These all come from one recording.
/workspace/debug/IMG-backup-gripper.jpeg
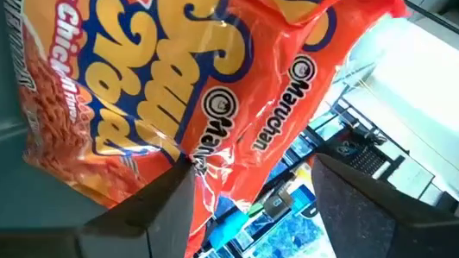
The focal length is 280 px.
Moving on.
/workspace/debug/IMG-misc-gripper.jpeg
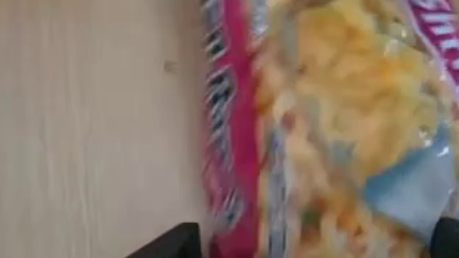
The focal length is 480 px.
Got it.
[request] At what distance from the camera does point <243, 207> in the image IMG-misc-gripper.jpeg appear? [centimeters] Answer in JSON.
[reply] {"answer_cm": 10}
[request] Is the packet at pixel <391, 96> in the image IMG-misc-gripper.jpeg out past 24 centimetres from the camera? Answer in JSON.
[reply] {"answer": false}
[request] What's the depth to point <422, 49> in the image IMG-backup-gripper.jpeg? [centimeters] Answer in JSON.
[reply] {"answer_cm": 342}
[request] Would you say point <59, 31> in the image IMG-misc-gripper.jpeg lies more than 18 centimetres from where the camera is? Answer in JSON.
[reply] {"answer": false}
